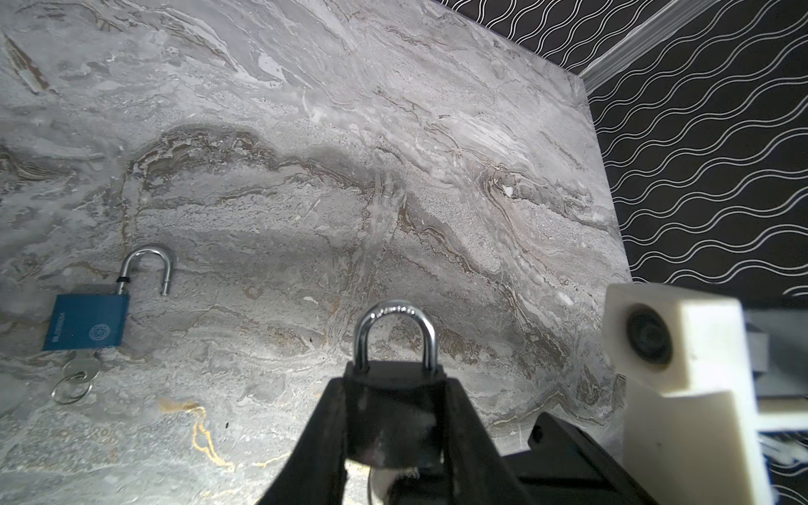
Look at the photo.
If the image were flipped only top to bottom, which side of the silver shackle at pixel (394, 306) would the blue padlock at pixel (88, 320) be on, right or left?
A) left
B) right
Answer:
A
If the image were flipped so that up becomes down, which side of the silver shackle would the blue padlock at pixel (88, 320) be on, right or left?
A) left
B) right
Answer:
A
A robot must reject the incorrect claim about distance to the camera. Which does it reject: the silver shackle is nearer or the blue padlock at pixel (88, 320) is nearer?
A) the silver shackle is nearer
B) the blue padlock is nearer
Answer:
B
If someone denied that the silver shackle is farther from the camera than the blue padlock at pixel (88, 320), would they be right or wrong?
A) wrong
B) right
Answer:
B
